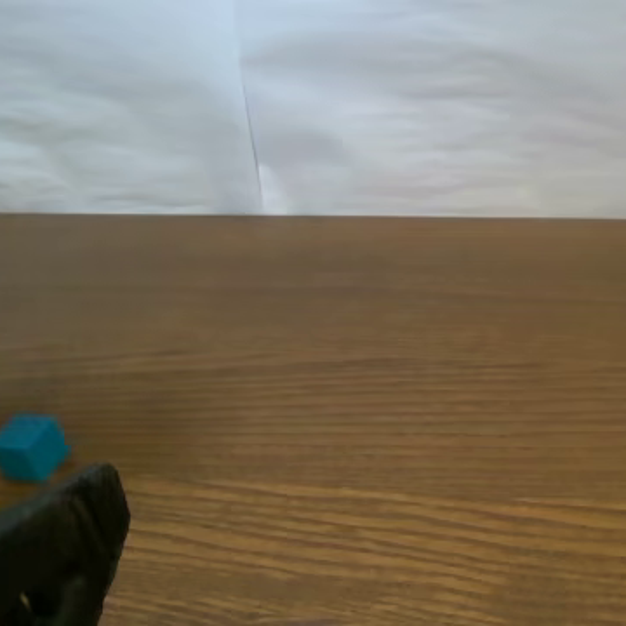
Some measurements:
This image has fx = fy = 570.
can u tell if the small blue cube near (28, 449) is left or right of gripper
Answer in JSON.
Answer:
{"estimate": "left"}
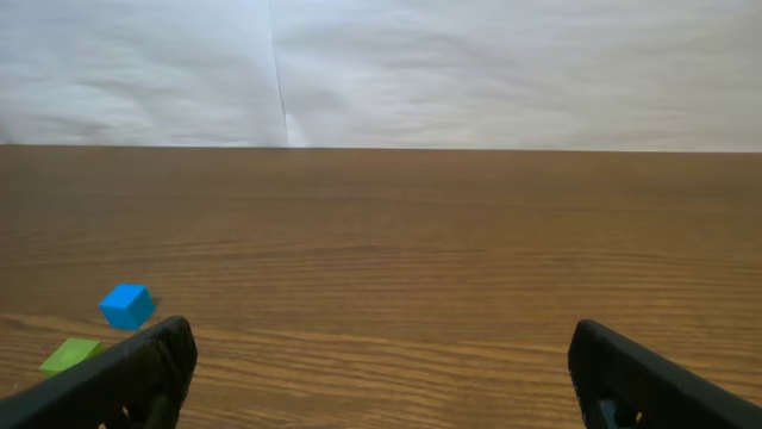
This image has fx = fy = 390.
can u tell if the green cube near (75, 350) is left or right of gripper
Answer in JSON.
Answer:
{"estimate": "left"}
